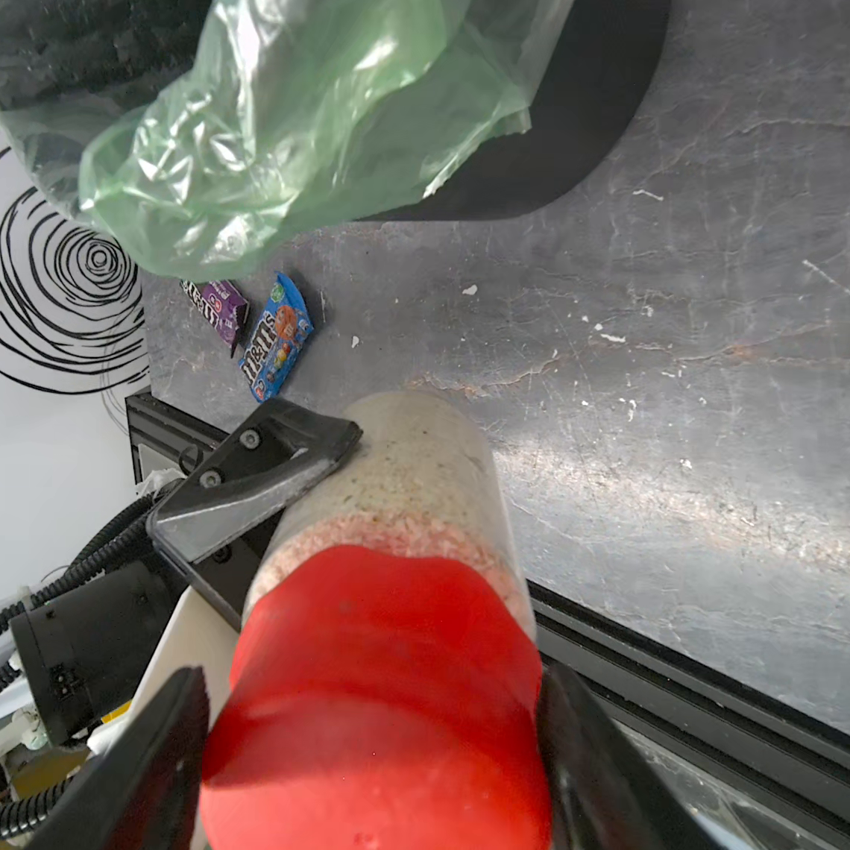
fingertips → the lid at (369, 683) (mm): 19
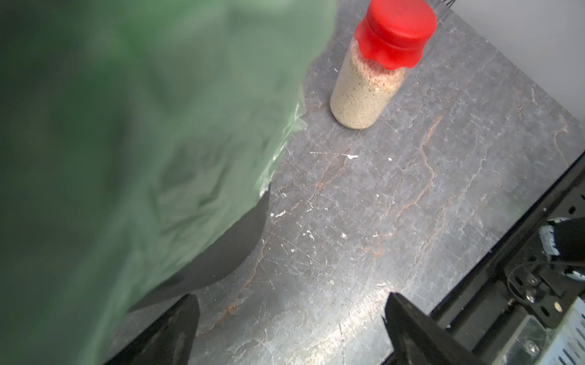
fingertips → the lid at (395, 34) (mm): 216
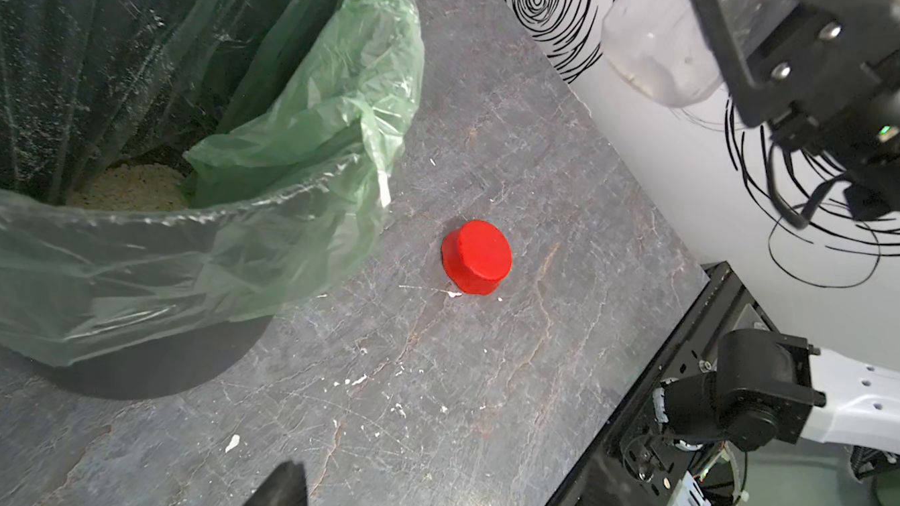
fingertips → the oatmeal at (133, 180) (mm): 327
